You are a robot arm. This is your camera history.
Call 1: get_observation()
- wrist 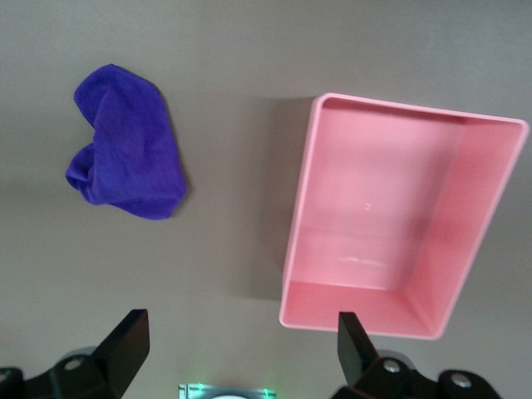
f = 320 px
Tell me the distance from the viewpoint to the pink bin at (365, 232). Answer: About 0.512 m
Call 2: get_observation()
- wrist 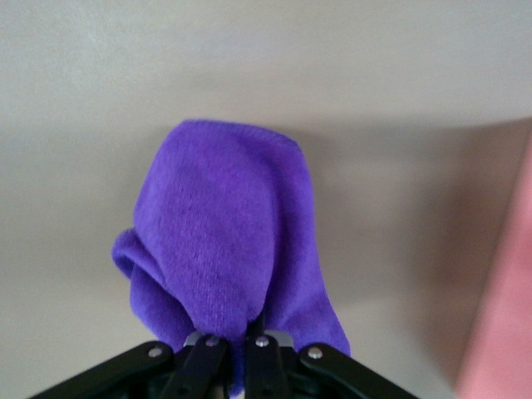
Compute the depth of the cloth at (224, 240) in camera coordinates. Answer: About 0.159 m
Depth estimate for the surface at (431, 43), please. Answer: About 0.217 m
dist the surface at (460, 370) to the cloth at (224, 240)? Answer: About 0.309 m
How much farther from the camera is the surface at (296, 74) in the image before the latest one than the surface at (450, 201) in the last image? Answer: 0.167 m
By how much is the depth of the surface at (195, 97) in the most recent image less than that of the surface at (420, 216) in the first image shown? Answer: 0.279 m
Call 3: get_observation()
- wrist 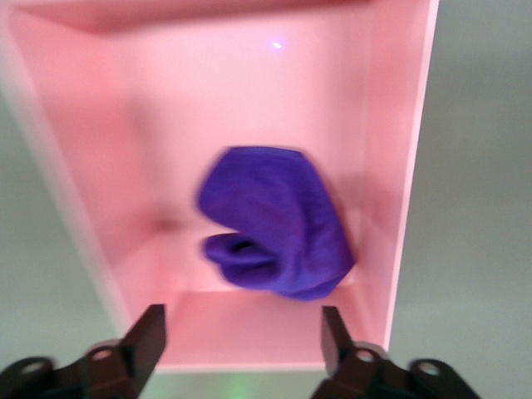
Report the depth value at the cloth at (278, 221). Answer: About 0.296 m
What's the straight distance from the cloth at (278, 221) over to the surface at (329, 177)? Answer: About 0.073 m
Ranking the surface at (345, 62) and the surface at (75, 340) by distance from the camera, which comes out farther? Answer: The surface at (75, 340)
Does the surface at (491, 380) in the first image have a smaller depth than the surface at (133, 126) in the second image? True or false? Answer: False
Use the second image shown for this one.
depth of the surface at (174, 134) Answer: About 0.194 m
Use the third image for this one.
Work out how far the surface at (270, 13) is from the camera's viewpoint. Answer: About 0.253 m
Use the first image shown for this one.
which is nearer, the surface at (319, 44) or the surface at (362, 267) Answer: The surface at (319, 44)
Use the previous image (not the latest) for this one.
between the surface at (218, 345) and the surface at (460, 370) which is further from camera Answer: The surface at (460, 370)
